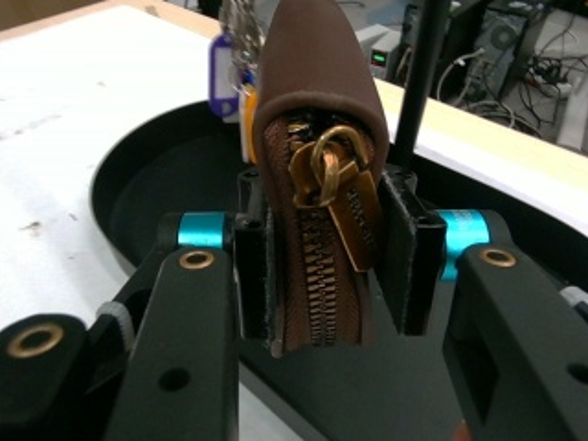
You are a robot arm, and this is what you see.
How much distance separates the camera from the pouch @ x=307, y=101? Roughly is fine.
Answer: roughly 9 centimetres
What's the z-distance of the spot at x=407, y=56 from the camera? Roughly is fine.
Answer: roughly 139 centimetres
Now determine: the spot at x=162, y=307 or the spot at x=293, y=103, which is farther from the camera?
Answer: the spot at x=293, y=103
What's the front-to-back distance from the spot at x=129, y=307 to the spot at x=41, y=113, relative to the camera? Roughly is fine.
Answer: roughly 25 centimetres
Would you say the spot at x=381, y=96 lies more than 20 centimetres from where the camera is?
Answer: yes
